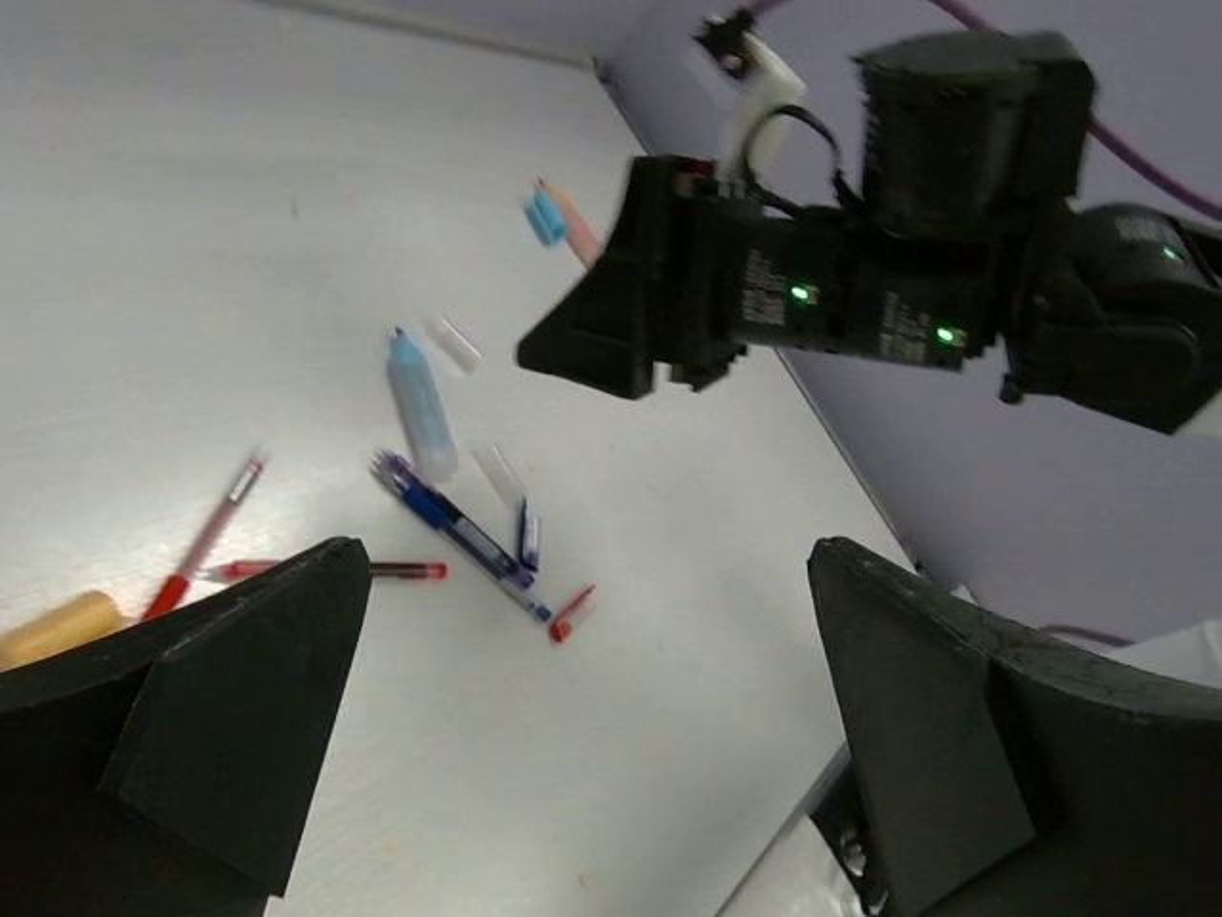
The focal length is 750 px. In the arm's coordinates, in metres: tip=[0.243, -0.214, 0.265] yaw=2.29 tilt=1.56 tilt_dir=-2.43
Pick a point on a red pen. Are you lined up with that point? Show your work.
Red pen: pixel (243, 482)
Going straight down, the gripper lands at: (252, 815)
Error right in the picture ≈ -0.049 m
Error up in the picture ≈ 0.148 m
Picture right, in the arm's axes = (cos(yaw), sin(yaw)) = (cos(2.29), sin(2.29)) = (-0.659, 0.752)
Picture up, in the arm's axes = (-sin(yaw), cos(yaw)) = (-0.752, -0.659)
Move = error right × picture right + error up × picture up = -0.049 × (-0.659, 0.752) + 0.148 × (-0.752, -0.659) = (-0.079, -0.134) m
Target = tip + move = (0.243, -0.214) + (-0.079, -0.134) = (0.164, -0.348) m
Distance to move = √((-0.079)² + (-0.134)²) = 0.156 m
Lined up (within 0.02 m)? 0.156 ≥ 0.02, so no
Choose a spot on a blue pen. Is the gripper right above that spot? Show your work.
Blue pen: pixel (430, 507)
Going straight down, the gripper lands at: (252, 815)
Error right in the picture ≈ 0.048 m
Error up in the picture ≈ 0.170 m
Picture right, in the arm's axes = (cos(yaw), sin(yaw)) = (cos(2.29), sin(2.29)) = (-0.659, 0.752)
Picture up, in the arm's axes = (-sin(yaw), cos(yaw)) = (-0.752, -0.659)
Move = error right × picture right + error up × picture up = 0.048 × (-0.659, 0.752) + 0.170 × (-0.752, -0.659) = (-0.159, -0.076) m
Target = tip + move = (0.243, -0.214) + (-0.159, -0.076) = (0.084, -0.290) m
Distance to move = √((-0.159)² + (-0.076)²) = 0.176 m
Lined up (within 0.02 m)? 0.176 ≥ 0.02, so no
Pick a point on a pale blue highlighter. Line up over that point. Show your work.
Pale blue highlighter: pixel (434, 457)
Going straight down, the gripper lands at: (252, 815)
Error right in the picture ≈ 0.044 m
Error up in the picture ≈ 0.206 m
Picture right, in the arm's axes = (cos(yaw), sin(yaw)) = (cos(2.29), sin(2.29)) = (-0.659, 0.752)
Picture up, in the arm's axes = (-sin(yaw), cos(yaw)) = (-0.752, -0.659)
Move = error right × picture right + error up × picture up = 0.044 × (-0.659, 0.752) + 0.206 × (-0.752, -0.659) = (-0.184, -0.103) m
Target = tip + move = (0.243, -0.214) + (-0.184, -0.103) = (0.059, -0.317) m
Distance to move = √((-0.184)² + (-0.103)²) = 0.211 m
Lined up to begin with (within 0.02 m)? 0.211 ≥ 0.02, so no
